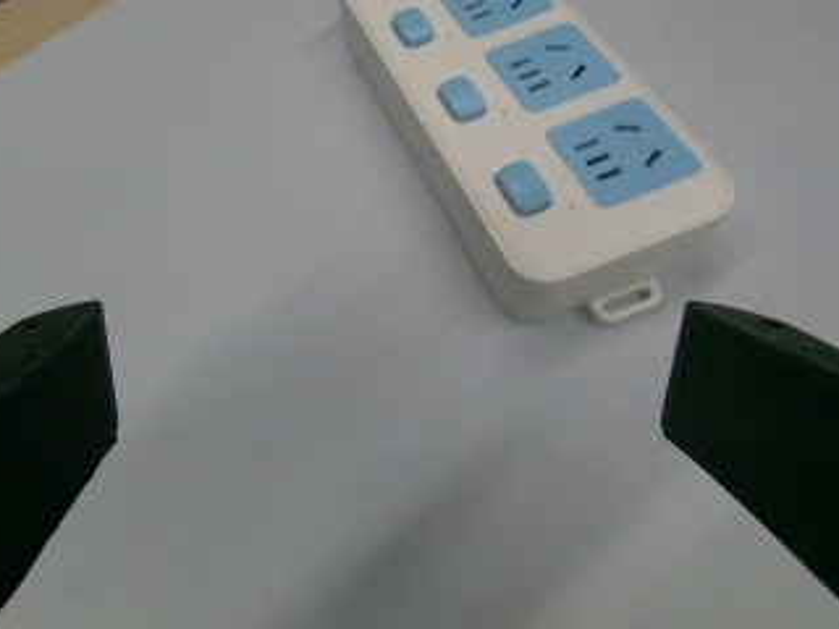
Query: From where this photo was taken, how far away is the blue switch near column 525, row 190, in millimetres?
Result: 171 mm
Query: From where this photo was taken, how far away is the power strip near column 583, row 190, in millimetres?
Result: 171 mm
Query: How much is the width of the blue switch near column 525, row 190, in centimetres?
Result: 1.3 cm
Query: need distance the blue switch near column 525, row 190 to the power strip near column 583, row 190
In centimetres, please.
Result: 1.7 cm
